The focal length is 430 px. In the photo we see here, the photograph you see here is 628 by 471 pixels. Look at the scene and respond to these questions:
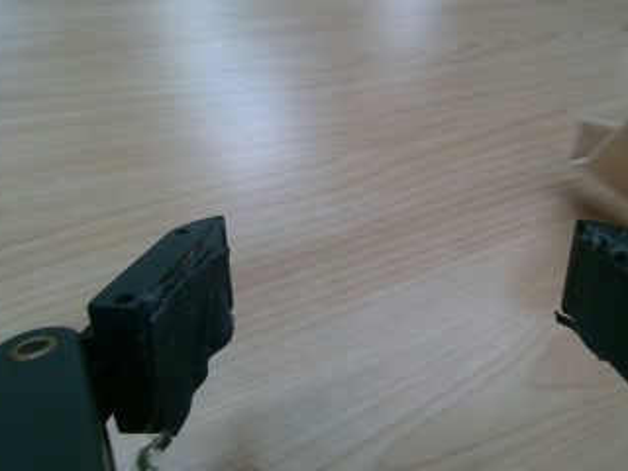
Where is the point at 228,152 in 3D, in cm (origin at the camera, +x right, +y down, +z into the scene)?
(-4.0, -4.0, 20.8)

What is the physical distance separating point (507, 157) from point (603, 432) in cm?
14.0

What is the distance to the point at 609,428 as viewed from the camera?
0.419 feet

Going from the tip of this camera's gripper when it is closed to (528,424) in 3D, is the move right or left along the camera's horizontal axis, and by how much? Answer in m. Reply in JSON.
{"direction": "right", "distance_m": 0.047}

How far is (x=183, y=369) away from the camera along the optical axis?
78 mm

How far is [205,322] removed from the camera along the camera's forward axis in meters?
0.09

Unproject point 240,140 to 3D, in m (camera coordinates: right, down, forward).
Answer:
(-0.036, -0.047, 0.215)

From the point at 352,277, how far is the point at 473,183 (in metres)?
0.09

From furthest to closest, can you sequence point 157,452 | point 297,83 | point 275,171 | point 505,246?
point 297,83 > point 275,171 > point 505,246 > point 157,452

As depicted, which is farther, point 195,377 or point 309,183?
point 309,183

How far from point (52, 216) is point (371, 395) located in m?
0.14

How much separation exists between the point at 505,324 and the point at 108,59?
253 mm

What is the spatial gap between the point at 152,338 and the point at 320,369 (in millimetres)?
81

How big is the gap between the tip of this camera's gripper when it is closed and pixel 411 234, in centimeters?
7.1

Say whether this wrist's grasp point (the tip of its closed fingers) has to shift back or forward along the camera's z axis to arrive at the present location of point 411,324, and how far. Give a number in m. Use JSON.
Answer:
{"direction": "forward", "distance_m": 0.038}

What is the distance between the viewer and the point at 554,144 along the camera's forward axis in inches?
9.07

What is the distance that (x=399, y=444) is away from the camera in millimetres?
124

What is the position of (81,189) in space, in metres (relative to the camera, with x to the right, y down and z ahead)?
(-0.096, -0.019, 0.187)

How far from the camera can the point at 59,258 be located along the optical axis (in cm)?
16.3

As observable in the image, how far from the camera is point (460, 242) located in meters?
0.18

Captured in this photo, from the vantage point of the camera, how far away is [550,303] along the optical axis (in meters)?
0.16

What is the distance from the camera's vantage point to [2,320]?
14.6 centimetres

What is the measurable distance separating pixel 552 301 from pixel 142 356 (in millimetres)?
152

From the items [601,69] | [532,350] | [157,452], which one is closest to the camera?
[157,452]

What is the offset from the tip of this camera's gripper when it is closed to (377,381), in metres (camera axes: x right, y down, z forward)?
(0.000, 0.040, 0.024)

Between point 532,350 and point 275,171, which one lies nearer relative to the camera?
point 532,350
